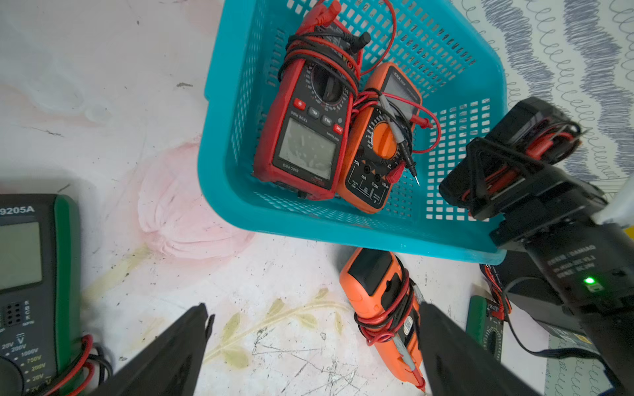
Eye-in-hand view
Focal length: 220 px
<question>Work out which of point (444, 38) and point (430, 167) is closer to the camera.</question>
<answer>point (444, 38)</answer>
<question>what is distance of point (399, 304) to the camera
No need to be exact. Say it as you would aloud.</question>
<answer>twenty-five centimetres</answer>
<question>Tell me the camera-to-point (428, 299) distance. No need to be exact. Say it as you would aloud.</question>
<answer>thirty-five centimetres</answer>
